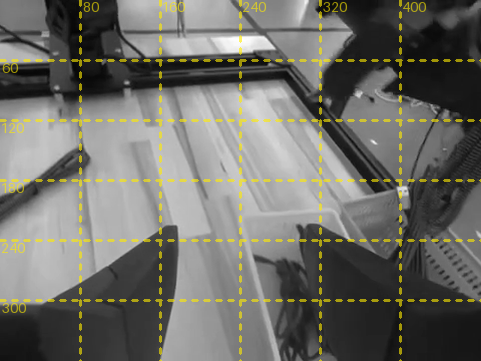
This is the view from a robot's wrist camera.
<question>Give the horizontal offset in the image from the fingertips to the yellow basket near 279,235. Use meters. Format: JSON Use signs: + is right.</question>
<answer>{"right_m": 0.062}</answer>
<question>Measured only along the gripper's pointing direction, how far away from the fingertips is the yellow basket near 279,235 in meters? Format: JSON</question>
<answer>{"estimate_m": 0.224}</answer>
